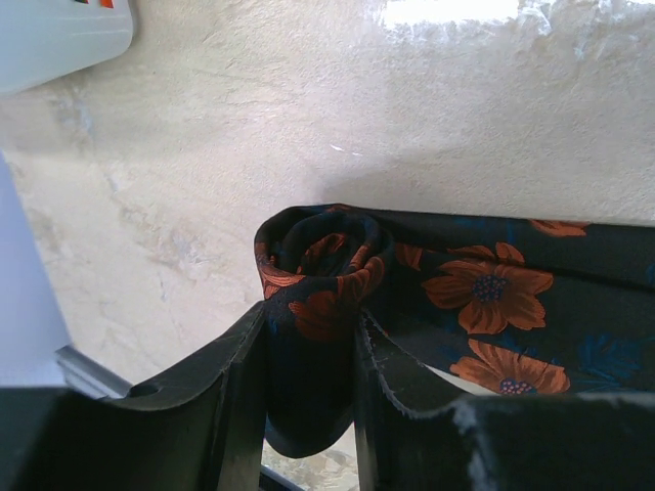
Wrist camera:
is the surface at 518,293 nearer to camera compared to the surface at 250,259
yes

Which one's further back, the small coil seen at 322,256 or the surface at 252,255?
surface at 252,255

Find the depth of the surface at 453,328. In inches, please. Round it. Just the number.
6

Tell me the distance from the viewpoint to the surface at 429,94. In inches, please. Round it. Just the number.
6

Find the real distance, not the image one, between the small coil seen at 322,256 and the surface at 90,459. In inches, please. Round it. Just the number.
5

